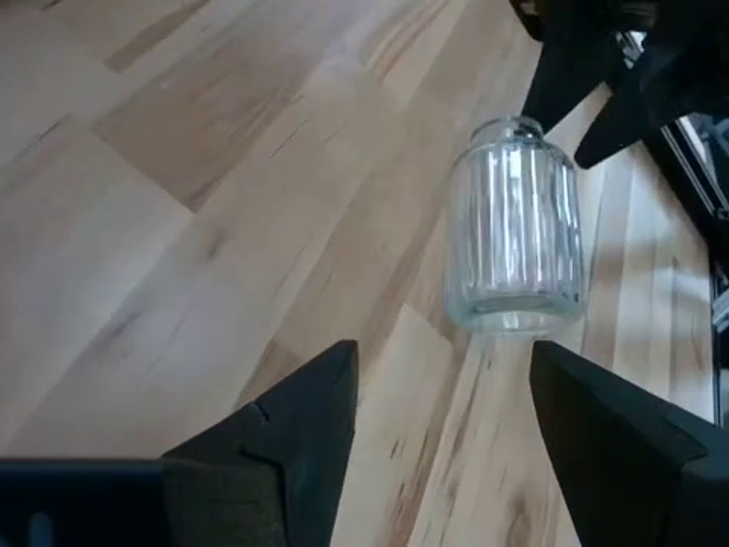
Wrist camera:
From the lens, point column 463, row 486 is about 21.0 cm away.
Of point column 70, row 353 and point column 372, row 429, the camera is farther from point column 372, row 429.
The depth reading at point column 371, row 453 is 18.4 cm.
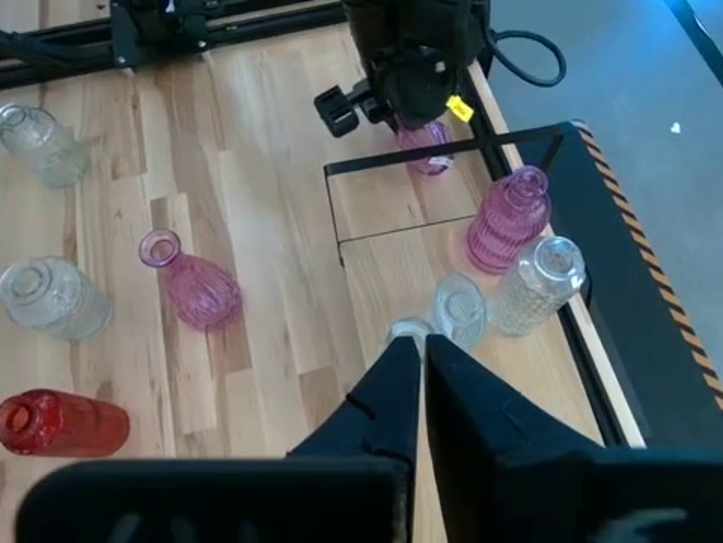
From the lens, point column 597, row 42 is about 178.6 cm away.
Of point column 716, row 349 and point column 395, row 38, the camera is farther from point column 716, row 349.
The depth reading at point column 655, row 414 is 125.8 cm.
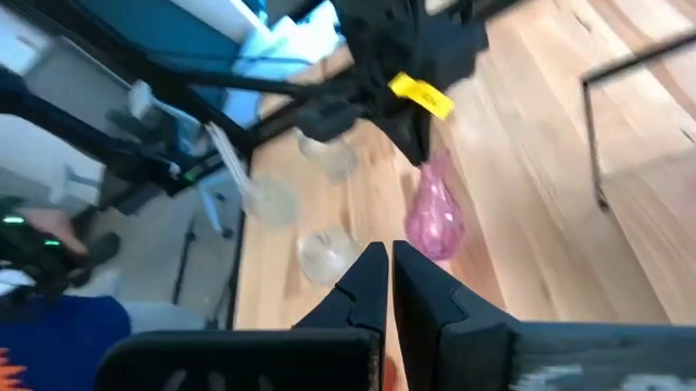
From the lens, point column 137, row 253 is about 258.9 cm away.
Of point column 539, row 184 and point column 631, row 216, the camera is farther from point column 539, row 184.
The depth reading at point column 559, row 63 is 45.2 cm.
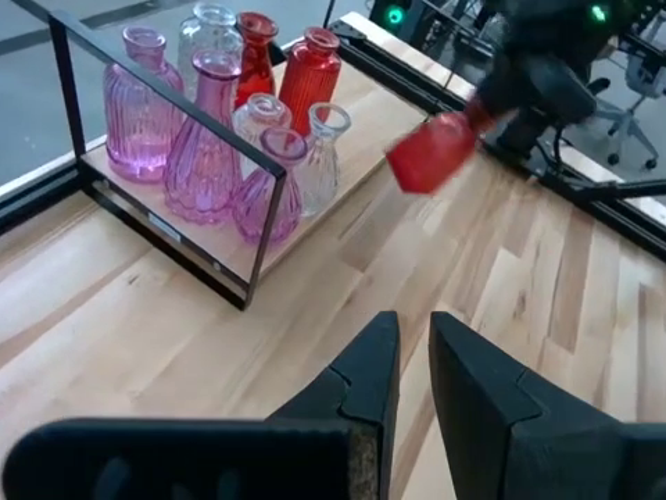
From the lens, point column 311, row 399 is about 6.4 cm away.
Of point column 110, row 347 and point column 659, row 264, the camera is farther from point column 659, row 264.
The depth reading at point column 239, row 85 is 50.4 cm.
